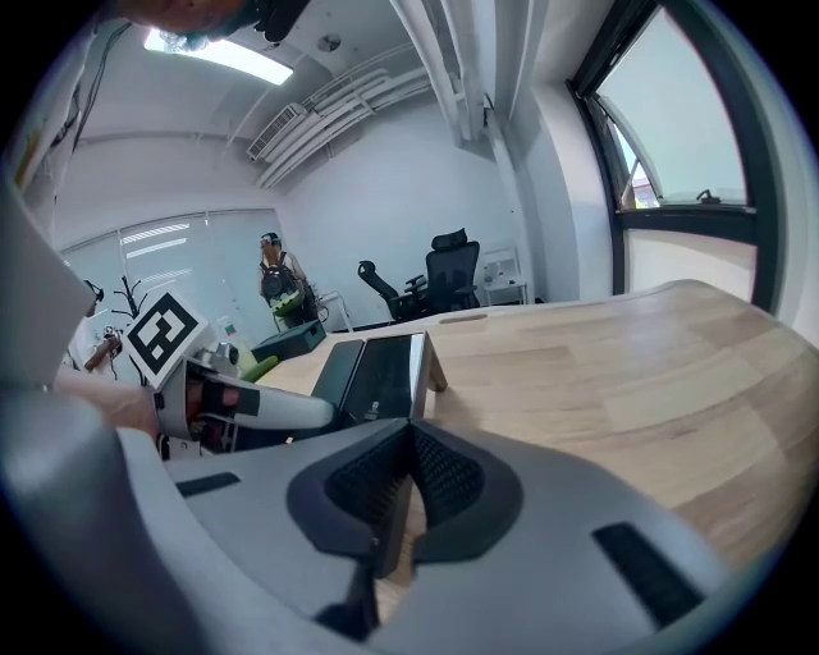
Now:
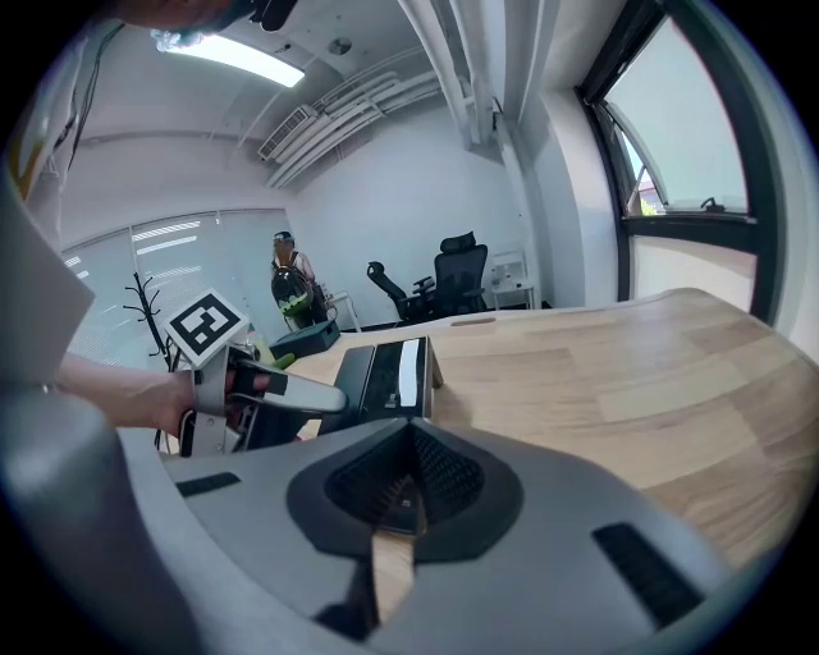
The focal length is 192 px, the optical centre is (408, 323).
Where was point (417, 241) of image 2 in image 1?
[409, 239]
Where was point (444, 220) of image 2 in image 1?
[436, 218]
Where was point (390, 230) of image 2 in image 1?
[381, 229]
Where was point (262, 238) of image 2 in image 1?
[251, 239]
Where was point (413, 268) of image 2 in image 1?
[406, 266]
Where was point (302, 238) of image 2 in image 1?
[292, 238]
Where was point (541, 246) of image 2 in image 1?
[534, 242]
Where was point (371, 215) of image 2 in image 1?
[362, 214]
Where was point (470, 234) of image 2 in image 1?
[461, 231]
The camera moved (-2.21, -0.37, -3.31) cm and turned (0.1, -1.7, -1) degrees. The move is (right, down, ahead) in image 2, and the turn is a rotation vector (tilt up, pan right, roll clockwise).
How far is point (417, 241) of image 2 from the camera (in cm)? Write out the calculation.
In image 1: (409, 239)
Lens distortion: small
With the camera's turn undone = (409, 239) rotated by (-0.1, 1.7, 1) degrees = (416, 239)
Shift in y = 239 − 241 = -2 px, too small to triangulate
Depth ≈ 224.3 cm
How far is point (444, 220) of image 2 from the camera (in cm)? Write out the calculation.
In image 1: (436, 218)
Lens distortion: too large to triangulate
Depth ≈ 204.4 cm
